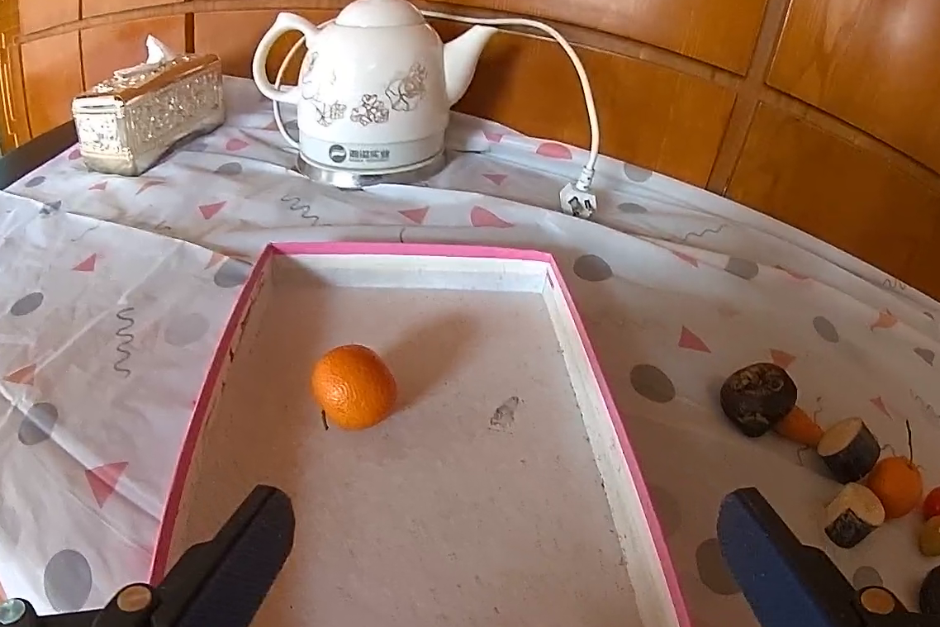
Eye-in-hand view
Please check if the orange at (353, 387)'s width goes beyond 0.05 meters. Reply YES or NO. NO
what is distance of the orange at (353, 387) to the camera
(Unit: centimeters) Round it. 21 centimeters
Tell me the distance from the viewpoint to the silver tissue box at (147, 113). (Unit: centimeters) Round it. 40 centimeters
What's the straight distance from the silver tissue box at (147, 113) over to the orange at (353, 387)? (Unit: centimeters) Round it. 45 centimeters
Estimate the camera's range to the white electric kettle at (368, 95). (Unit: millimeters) 380 millimeters
